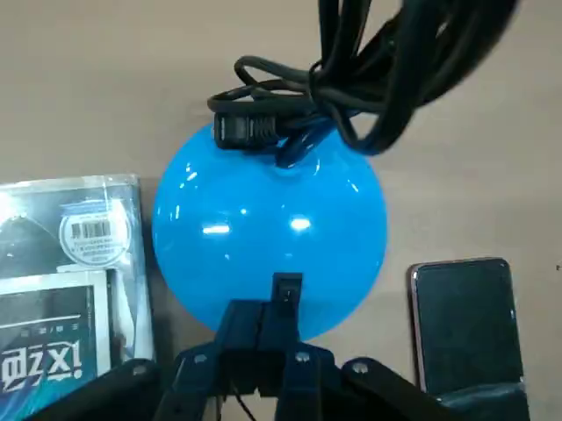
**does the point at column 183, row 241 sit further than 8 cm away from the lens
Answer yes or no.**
Yes.

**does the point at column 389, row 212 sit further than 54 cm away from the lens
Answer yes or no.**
No.

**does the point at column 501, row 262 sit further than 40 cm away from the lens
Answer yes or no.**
No.

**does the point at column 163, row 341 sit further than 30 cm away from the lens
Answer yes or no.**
No.

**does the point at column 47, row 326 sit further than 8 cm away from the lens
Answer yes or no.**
Yes.

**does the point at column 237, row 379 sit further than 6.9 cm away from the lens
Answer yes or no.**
Yes.

